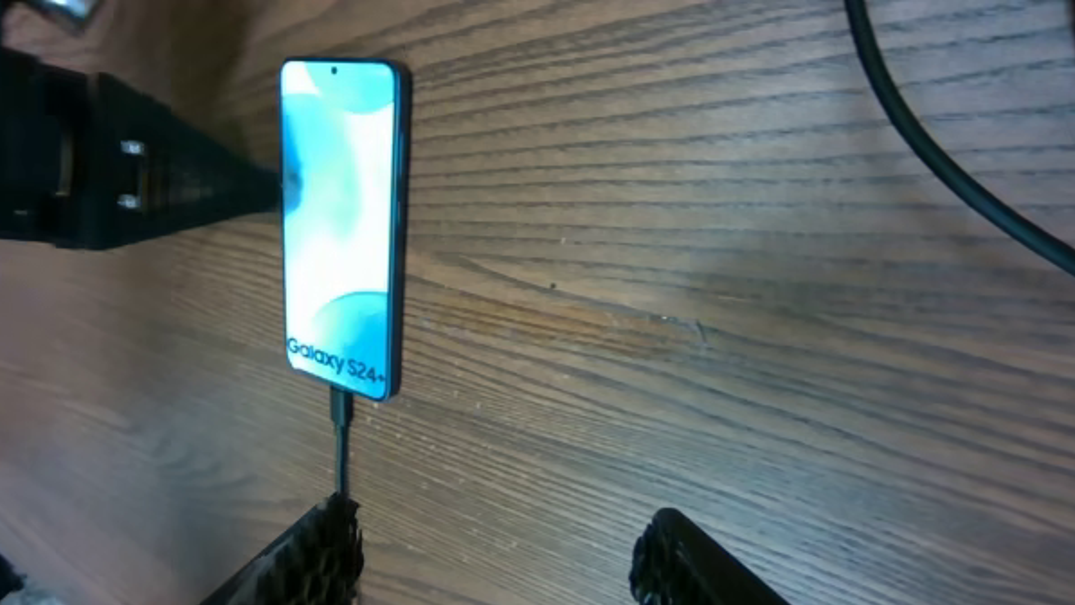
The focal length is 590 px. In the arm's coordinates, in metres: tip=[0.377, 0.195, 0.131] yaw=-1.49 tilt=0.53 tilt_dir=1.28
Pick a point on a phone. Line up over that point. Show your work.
Phone: pixel (343, 92)
Where the gripper would land: (694, 336)
Offset right in the image: about -0.159 m
Offset up in the image: about 0.092 m
Image right, in the arm's axes = (cos(yaw), sin(yaw)) = (cos(-1.49), sin(-1.49)) = (0.081, -0.997)
Image up, in the arm's axes = (-sin(yaw), cos(yaw)) = (0.997, 0.081)
Move = offset right * image right + offset up * image up = -0.159 * (0.081, -0.997) + 0.092 * (0.997, 0.081) = (0.079, 0.166) m
Goal = tip + move = (0.377, 0.195) + (0.079, 0.166) = (0.456, 0.361) m
Length of the move = sqrt(0.079^2 + 0.166^2) = 0.184 m
Lined up before the move (within 0.02 m)? 0.184 >= 0.02, so no
